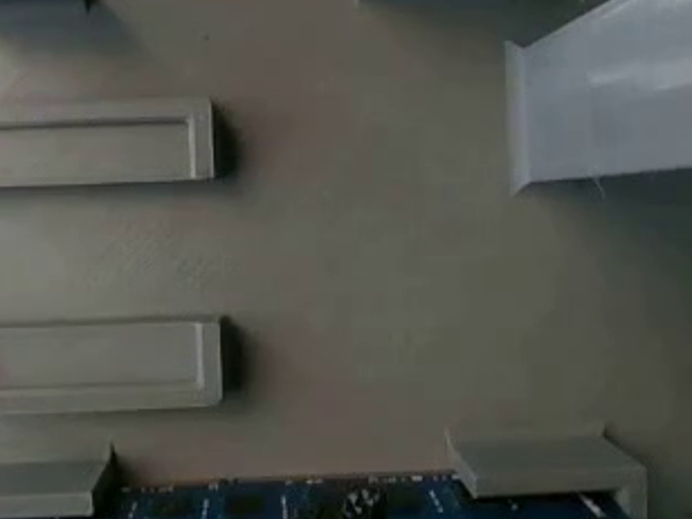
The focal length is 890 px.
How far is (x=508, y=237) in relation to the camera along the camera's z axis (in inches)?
8.00

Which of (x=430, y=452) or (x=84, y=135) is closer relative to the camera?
(x=84, y=135)

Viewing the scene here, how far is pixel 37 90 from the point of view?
0.190 m

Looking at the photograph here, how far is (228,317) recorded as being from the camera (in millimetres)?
198

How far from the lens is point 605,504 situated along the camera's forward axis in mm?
186

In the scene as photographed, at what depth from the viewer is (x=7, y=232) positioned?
191 mm

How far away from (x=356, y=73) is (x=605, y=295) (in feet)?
0.247

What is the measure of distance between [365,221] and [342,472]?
5.6cm

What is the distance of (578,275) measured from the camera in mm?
206

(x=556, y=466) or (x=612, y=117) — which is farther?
(x=556, y=466)

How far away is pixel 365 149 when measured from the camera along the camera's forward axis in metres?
0.198

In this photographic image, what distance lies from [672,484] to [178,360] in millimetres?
116

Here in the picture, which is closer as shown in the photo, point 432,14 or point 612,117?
point 612,117

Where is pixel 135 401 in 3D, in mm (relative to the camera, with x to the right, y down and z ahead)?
(-44, 29, 186)

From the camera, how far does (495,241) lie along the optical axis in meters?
0.203

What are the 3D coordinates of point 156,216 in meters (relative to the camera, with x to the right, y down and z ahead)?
(-0.042, -0.009, 0.194)

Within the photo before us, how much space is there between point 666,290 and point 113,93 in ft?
0.433

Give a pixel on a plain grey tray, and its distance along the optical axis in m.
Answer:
(324, 252), 0.199 m
